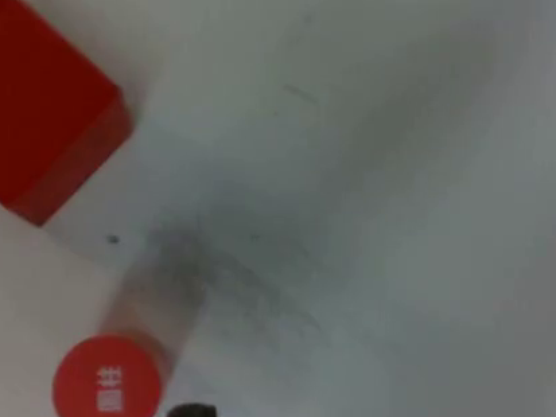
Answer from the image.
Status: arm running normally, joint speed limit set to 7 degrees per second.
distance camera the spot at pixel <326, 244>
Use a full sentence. In camera coordinates, the spot at pixel <326, 244> has a depth of 286 millimeters.
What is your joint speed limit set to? 7 degrees per second
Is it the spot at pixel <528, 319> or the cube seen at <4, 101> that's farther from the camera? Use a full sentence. Between the spot at pixel <528, 319> and the cube seen at <4, 101>, the more distant from the lens is the spot at pixel <528, 319>.
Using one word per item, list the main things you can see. Block, disc, surface
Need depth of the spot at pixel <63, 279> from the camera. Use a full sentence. The depth at the spot at pixel <63, 279> is 272 millimeters.
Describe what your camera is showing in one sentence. A pale, smudged surface has a red block in the upper left corner and a round red object with white markings near the bottom left.
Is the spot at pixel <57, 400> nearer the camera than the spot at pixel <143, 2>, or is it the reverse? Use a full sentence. Of the spot at pixel <57, 400> and the spot at pixel <143, 2>, the one in front from the camera's view is the spot at pixel <57, 400>.
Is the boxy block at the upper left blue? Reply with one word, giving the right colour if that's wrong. Red
